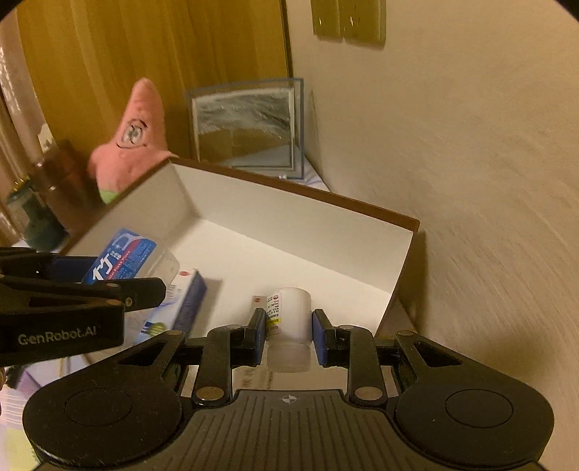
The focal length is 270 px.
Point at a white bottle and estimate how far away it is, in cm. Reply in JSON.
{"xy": [288, 324], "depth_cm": 12.7}
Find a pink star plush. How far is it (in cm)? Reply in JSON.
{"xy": [137, 146], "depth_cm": 37.0}
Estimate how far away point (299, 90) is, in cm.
37.1
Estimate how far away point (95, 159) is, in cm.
39.0
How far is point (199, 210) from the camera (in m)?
0.410
